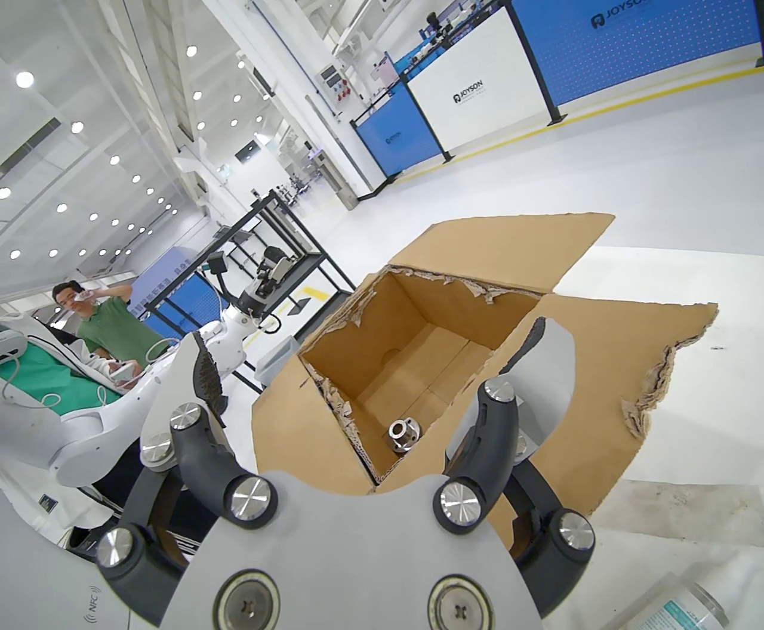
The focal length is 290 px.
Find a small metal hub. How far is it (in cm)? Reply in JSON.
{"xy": [404, 432], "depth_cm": 41.2}
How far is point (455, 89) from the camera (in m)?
2.880
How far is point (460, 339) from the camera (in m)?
0.493
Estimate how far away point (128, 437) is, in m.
0.527
